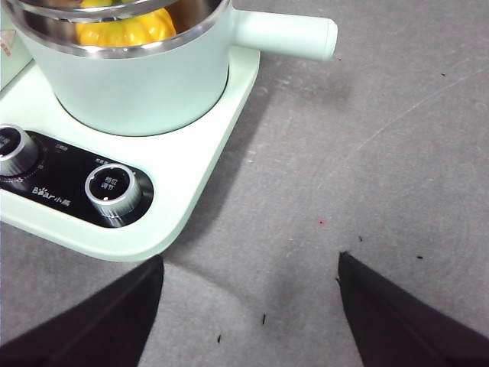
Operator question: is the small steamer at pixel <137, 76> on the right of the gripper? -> no
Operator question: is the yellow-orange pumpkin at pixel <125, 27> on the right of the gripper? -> no
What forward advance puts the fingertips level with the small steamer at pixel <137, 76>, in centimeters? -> About 13.1 cm, forward only.
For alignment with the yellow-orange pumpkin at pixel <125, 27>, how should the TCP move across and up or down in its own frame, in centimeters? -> Move 9.7 cm to the left and 8.7 cm up.
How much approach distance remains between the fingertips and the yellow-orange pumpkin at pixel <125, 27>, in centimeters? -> 19.0 cm.
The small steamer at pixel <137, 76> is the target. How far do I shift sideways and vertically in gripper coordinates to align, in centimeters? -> The alignment correction needed for the small steamer at pixel <137, 76> in the gripper's own frame is 7.4 cm to the left and 5.5 cm up.
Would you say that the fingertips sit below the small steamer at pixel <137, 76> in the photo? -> Yes.
